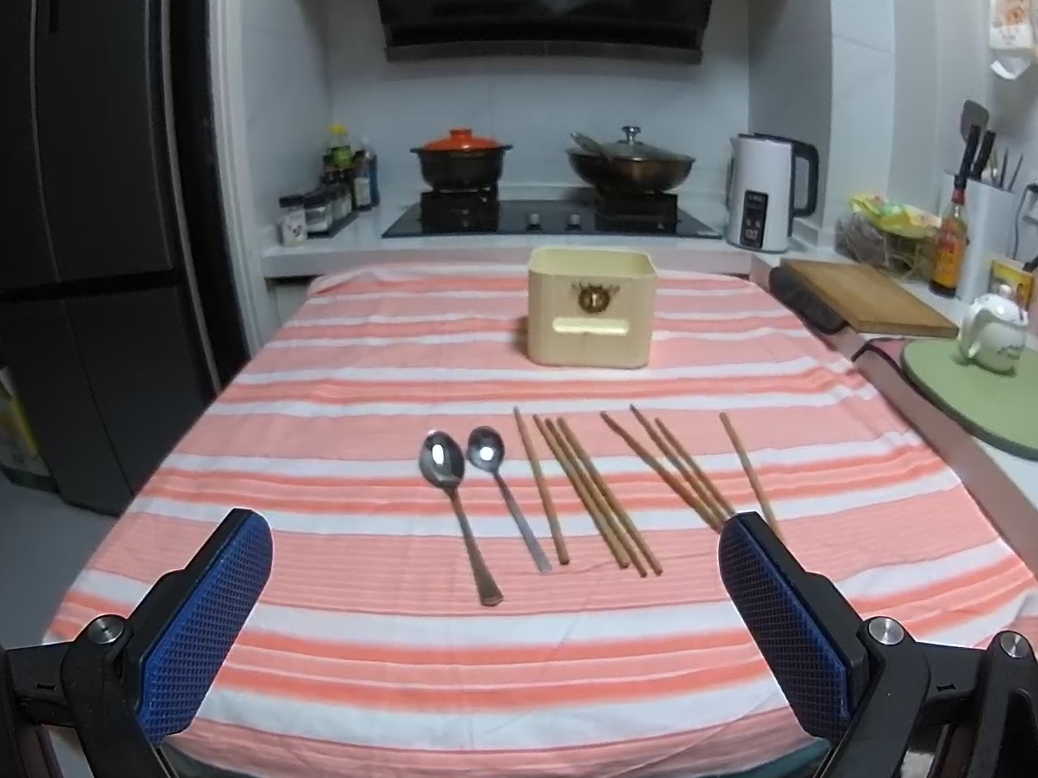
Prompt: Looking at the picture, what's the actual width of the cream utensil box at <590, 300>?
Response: Approx. 15.6 cm

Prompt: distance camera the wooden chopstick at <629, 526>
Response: Approx. 41.6 cm

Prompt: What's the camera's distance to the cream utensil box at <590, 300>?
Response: Approx. 64.3 cm

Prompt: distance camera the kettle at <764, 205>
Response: Approx. 95.2 cm

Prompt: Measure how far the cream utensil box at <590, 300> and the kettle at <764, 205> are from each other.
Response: Approx. 58.3 cm

